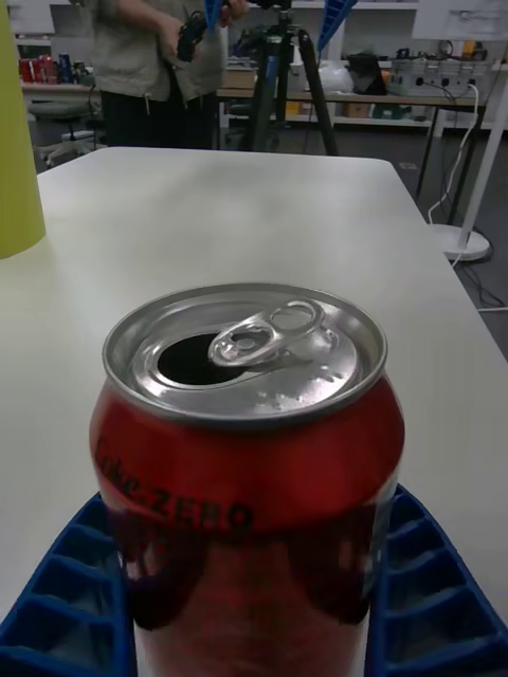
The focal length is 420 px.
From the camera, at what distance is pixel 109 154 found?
83.6 cm

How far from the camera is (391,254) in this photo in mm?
438

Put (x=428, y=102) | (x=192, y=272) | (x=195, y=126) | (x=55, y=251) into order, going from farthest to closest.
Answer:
(x=428, y=102) → (x=195, y=126) → (x=55, y=251) → (x=192, y=272)

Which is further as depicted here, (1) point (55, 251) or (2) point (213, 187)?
(2) point (213, 187)

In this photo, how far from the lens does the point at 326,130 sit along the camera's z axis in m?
1.365

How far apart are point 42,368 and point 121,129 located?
1.281m

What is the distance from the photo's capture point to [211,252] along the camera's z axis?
43.7 centimetres

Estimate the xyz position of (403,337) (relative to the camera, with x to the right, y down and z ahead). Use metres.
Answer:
(0.113, -0.002, 0.309)

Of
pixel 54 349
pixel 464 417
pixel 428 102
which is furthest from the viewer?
pixel 428 102

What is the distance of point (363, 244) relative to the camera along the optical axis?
0.459 metres

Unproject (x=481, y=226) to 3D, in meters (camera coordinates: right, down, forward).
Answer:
(1.488, -0.741, 2.685)

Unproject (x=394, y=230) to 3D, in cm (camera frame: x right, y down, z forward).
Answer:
(17.0, -13.3, 49.8)

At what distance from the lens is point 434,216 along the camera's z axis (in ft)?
9.412

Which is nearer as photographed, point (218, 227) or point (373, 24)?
point (218, 227)

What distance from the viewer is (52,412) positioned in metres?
0.241

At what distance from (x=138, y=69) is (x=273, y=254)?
3.648ft

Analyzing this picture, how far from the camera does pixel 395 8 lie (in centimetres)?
359.7

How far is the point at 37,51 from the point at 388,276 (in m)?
2.714

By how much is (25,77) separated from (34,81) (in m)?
0.043

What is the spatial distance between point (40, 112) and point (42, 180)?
126.59 inches

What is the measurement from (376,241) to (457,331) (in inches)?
7.18

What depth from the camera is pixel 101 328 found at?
0.315 metres
